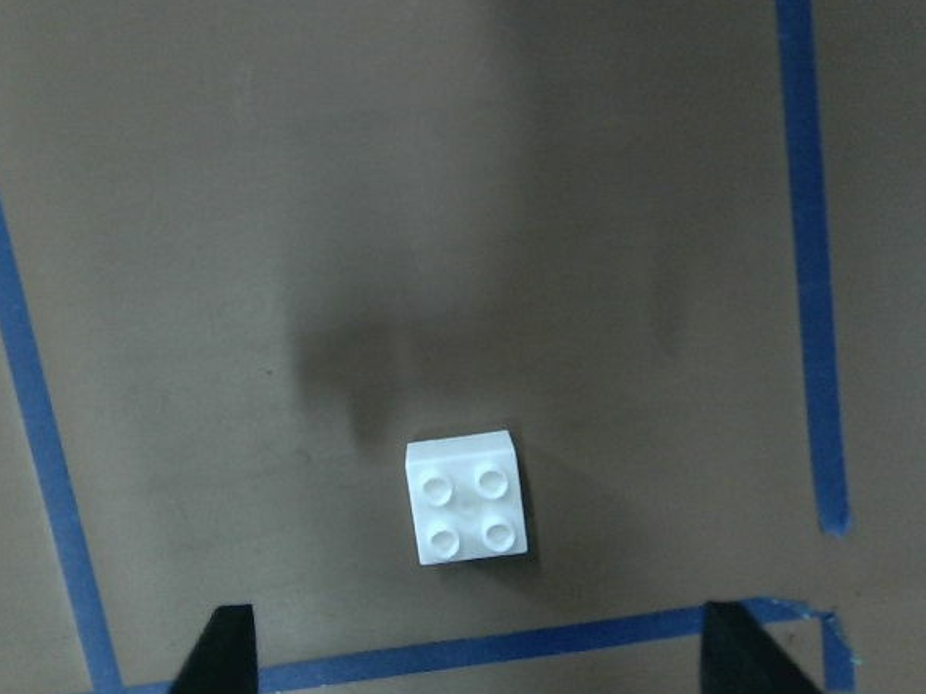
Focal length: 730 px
**Before approaching the block, how far must I move horizontally and vertically to be lined up? Reply in plain English.**
Move 2 millimetres left and 12 millimetres up to align with the block.

**Tell me the along-axis distance from the gripper's tips to the block. Reply in plain English.**
I'd say 49 millimetres.

